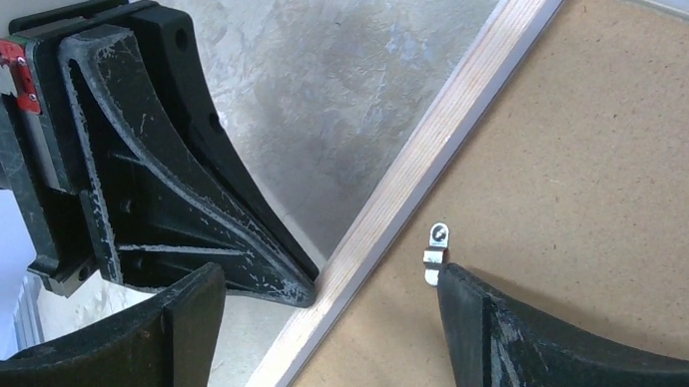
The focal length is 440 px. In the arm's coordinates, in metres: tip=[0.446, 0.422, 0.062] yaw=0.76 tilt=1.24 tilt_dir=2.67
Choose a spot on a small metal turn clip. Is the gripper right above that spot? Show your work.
Small metal turn clip: pixel (437, 244)
Going straight down, the gripper lands at: (386, 277)
Gap right in the image ~ 0.023 m
Gap up in the image ~ 0.010 m
Image right, in the arm's axes = (cos(yaw), sin(yaw)) = (cos(0.76), sin(0.76)) = (0.725, 0.689)
Image up, in the arm's axes = (-sin(yaw), cos(yaw)) = (-0.689, 0.725)
Move = gap right * image right + gap up * image up = 0.023 * (0.725, 0.689) + 0.010 * (-0.689, 0.725) = (0.010, 0.023) m
Target = tip + move = (0.446, 0.422) + (0.010, 0.023) = (0.456, 0.445) m
Distance to move = sqrt(0.010**2 + 0.023**2) = 0.025 m
Lined up (within 0.02 m)? 0.025 >= 0.02, so no
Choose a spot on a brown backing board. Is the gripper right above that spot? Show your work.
Brown backing board: pixel (590, 195)
Going straight down, the gripper lands at: (386, 277)
Gap right in the image ~ 0.074 m
Gap up in the image ~ 0.020 m
Image right, in the arm's axes = (cos(yaw), sin(yaw)) = (cos(0.76), sin(0.76)) = (0.725, 0.689)
Image up, in the arm's axes = (-sin(yaw), cos(yaw)) = (-0.689, 0.725)
Move = gap right * image right + gap up * image up = 0.074 * (0.725, 0.689) + 0.020 * (-0.689, 0.725) = (0.040, 0.065) m
Target = tip + move = (0.446, 0.422) + (0.040, 0.065) = (0.486, 0.487) m
Distance to move = sqrt(0.040**2 + 0.065**2) = 0.076 m
Lined up (within 0.02 m)? 0.076 >= 0.02, so no
